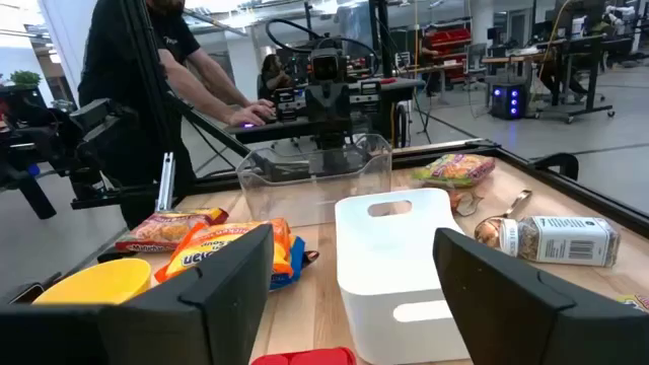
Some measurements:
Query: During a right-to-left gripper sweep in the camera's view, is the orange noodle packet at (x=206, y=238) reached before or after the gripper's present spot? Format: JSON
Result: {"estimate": "after"}
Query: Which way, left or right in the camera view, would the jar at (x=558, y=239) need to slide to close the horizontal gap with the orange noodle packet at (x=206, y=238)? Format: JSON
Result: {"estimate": "left"}
